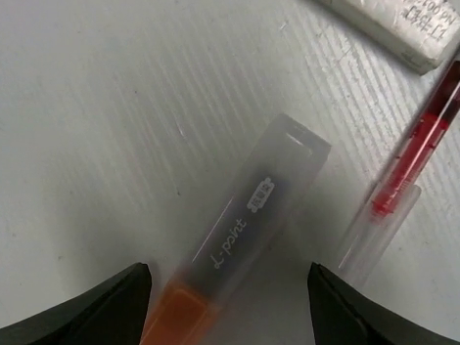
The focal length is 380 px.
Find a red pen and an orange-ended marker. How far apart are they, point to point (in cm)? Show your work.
Red pen: at (393, 197), depth ≈ 13.4 cm
Orange-ended marker: at (289, 156), depth ≈ 13.9 cm
Offset across the image ≈ 3.9 cm
Depth offset = 13.9 − 13.4 = 0.5 cm
Straight-line distance = √(offset across the image² + depth offset²) = √(3.9² + 0.5²) = 3.9 cm
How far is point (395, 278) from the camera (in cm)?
14.7
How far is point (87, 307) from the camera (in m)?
0.10
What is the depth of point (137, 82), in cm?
14.4
